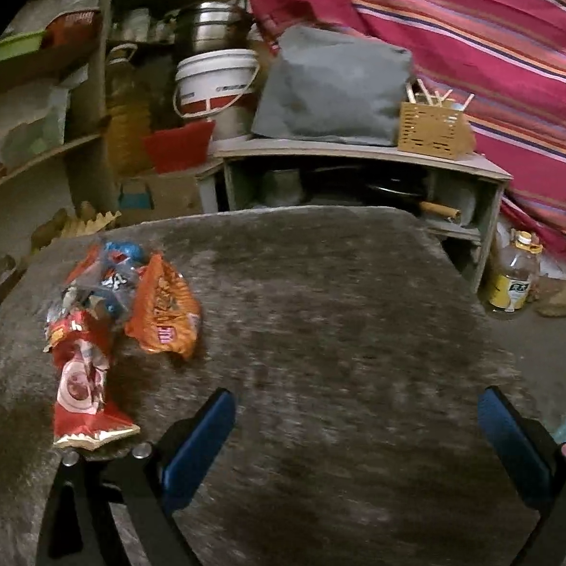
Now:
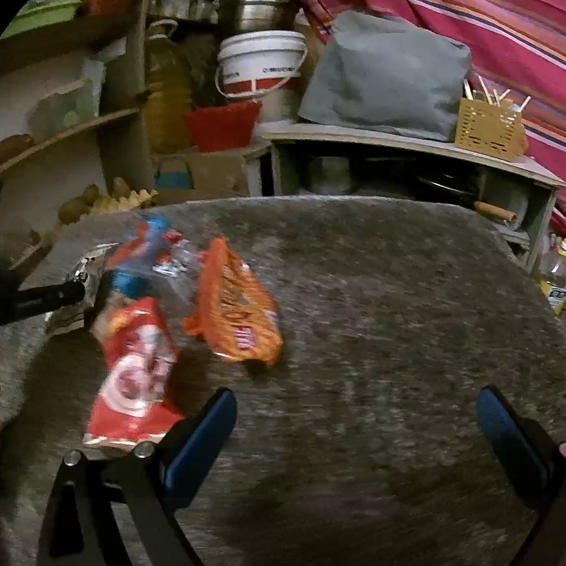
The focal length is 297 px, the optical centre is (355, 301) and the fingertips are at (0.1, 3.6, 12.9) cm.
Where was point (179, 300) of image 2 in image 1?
[122, 309]
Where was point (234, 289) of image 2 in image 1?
[168, 297]
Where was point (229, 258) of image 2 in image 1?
[165, 270]
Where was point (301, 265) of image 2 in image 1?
[228, 273]
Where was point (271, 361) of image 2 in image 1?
[186, 354]
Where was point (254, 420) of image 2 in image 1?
[172, 402]
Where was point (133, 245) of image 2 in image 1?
[86, 264]
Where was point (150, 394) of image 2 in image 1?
[95, 395]
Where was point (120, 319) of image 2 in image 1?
[62, 329]
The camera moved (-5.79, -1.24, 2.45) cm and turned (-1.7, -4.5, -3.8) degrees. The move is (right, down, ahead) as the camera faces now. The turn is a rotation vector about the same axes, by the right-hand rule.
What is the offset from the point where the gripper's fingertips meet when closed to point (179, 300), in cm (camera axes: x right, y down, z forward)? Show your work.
Match in image 1: (122, 309)
Lens distortion: too large to triangulate
Depth by eye ≈ 18.7 cm
Right of the camera ≈ -12.6 cm
Down from the camera ≈ -0.1 cm
Offset = (right, down, depth) - fingertips = (-12.6, -0.1, 18.7) - (0.1, 3.6, 12.9) = (-12.7, -3.7, 5.8) cm
Would the fingertips close on that exact spot? no
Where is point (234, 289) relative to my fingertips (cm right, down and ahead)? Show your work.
Match in image 1: (168, 297)
Lens distortion: too large to triangulate
Depth by eye ≈ 22.9 cm
Right of the camera ≈ -9.9 cm
Down from the camera ≈ -1.0 cm
Offset = (right, down, depth) - fingertips = (-9.9, -1.0, 22.9) - (0.1, 3.6, 12.9) = (-10.0, -4.6, 10.0) cm
Would the fingertips close on that exact spot? no
